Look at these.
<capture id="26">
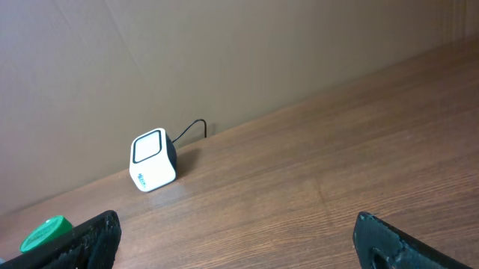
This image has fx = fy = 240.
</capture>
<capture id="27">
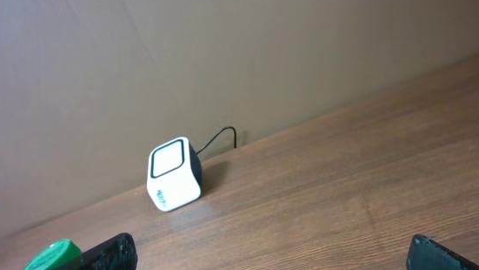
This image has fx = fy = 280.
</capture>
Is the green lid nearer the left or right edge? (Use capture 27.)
left
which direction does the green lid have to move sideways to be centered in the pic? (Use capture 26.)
right
